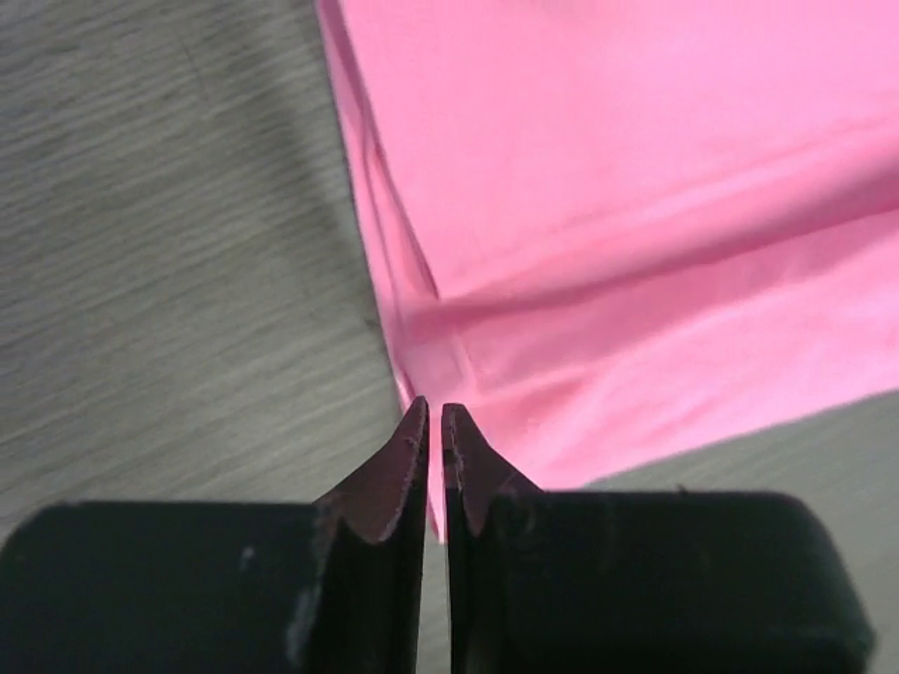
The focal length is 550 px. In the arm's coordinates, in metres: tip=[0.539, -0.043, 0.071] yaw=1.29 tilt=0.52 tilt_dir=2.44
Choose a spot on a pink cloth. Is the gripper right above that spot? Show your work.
Pink cloth: pixel (628, 202)
Where the gripper would land: (406, 334)
Gap right in the image ≈ 0.082 m
Gap up in the image ≈ 0.043 m
Image right, in the arm's axes = (cos(yaw), sin(yaw)) = (cos(1.29), sin(1.29)) = (0.277, 0.961)
Image up, in the arm's axes = (-sin(yaw), cos(yaw)) = (-0.961, 0.277)
Move = gap right * image right + gap up * image up = 0.082 * (0.277, 0.961) + 0.043 * (-0.961, 0.277) = (-0.019, 0.091) m
Goal = tip + move = (0.539, -0.043) + (-0.019, 0.091) = (0.520, 0.048) m
Length of the move = sqrt((-0.019)^2 + 0.091^2) = 0.093 m
Lined up (within 0.02 m)? 0.093 >= 0.02, so no
